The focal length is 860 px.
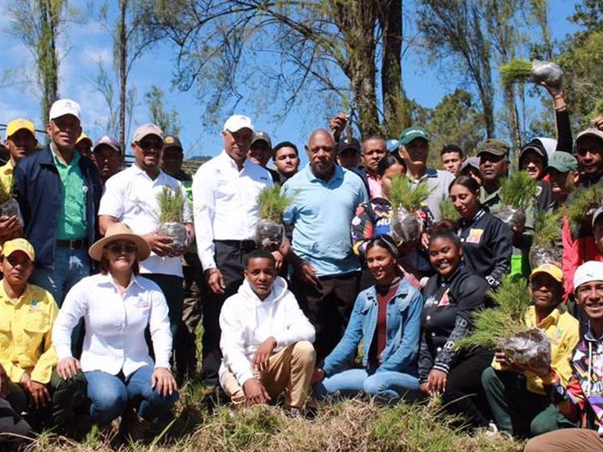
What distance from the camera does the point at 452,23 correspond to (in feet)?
43.0

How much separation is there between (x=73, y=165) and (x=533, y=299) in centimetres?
317

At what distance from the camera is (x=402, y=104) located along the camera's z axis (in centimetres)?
1262

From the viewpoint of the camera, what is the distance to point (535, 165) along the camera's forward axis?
659cm

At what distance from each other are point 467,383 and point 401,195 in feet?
4.74

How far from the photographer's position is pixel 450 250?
5.87 metres

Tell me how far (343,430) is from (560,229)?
6.74 feet

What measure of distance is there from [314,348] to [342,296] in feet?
1.94

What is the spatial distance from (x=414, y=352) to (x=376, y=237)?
2.84ft

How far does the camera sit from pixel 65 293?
5.80 metres

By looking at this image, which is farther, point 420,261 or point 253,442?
point 420,261

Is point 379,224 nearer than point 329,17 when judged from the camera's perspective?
Yes

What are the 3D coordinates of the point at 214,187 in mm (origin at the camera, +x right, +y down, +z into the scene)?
(-642, -283, 6391)

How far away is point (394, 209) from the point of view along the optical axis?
6300mm

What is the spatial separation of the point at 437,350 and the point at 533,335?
1.15 metres

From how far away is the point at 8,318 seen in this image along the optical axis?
5.33 meters

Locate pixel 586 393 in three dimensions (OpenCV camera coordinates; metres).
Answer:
(1.49, 0.87, 4.46)

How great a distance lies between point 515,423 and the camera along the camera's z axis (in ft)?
17.5

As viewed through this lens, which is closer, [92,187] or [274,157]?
[92,187]

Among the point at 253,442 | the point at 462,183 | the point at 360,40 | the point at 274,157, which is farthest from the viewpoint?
the point at 360,40

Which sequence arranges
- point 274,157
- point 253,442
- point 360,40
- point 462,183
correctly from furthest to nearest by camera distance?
point 360,40
point 274,157
point 462,183
point 253,442

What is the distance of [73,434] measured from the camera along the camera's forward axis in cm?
528

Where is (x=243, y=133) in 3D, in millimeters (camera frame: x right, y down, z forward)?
(-432, -692, 6439)
